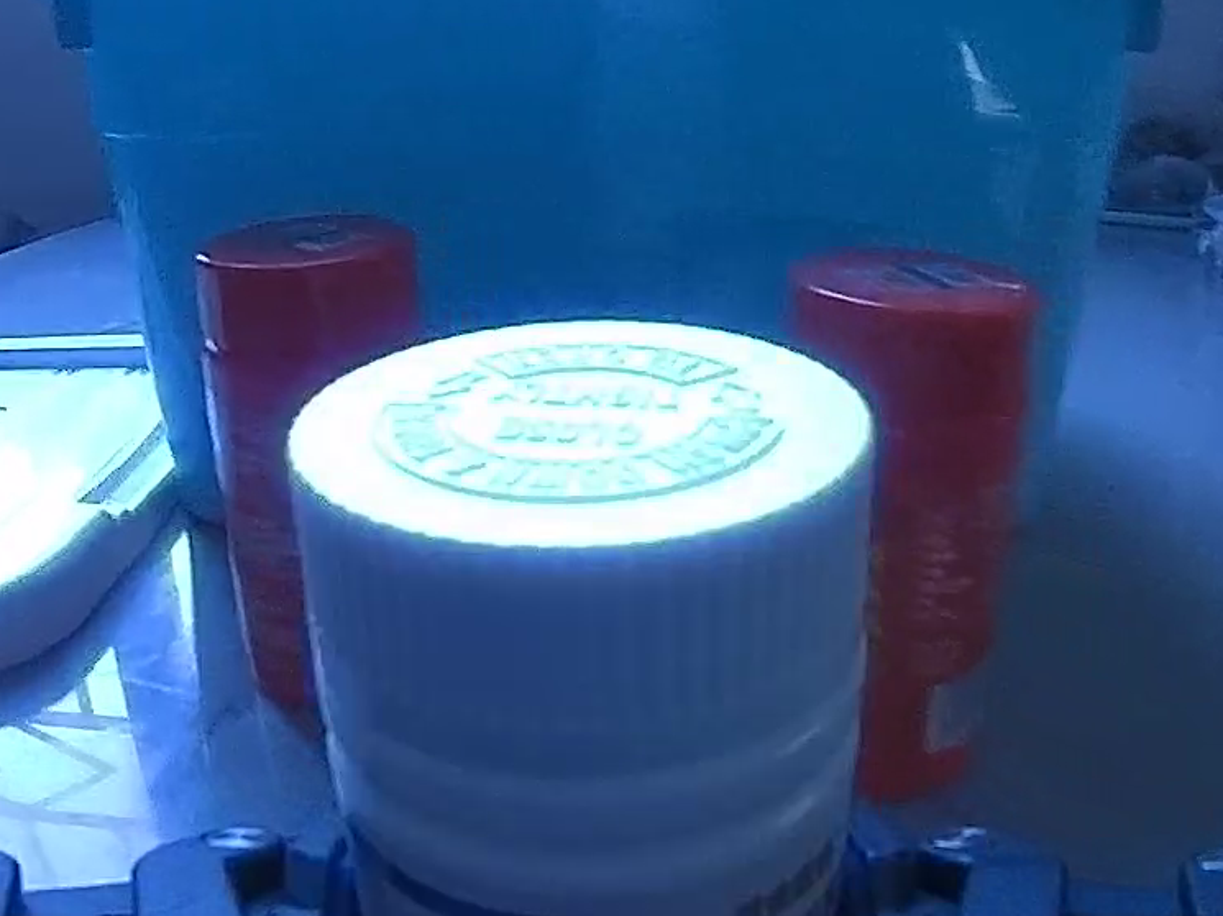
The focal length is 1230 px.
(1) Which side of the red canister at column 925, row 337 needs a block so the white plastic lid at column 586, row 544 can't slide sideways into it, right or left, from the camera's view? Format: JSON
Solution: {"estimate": "left"}
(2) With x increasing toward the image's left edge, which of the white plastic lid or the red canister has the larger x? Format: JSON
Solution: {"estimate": "the white plastic lid"}
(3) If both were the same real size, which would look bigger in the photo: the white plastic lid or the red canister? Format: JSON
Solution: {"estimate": "the white plastic lid"}
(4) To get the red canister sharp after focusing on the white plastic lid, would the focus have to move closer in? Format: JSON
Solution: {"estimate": "no"}
